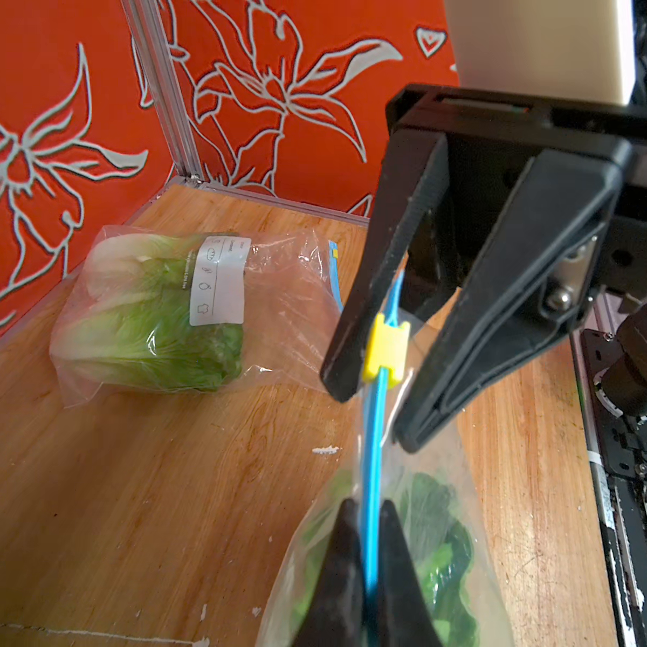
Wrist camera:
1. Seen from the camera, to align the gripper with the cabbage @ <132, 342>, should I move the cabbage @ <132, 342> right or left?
right
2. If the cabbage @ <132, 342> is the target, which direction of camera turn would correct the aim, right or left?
left
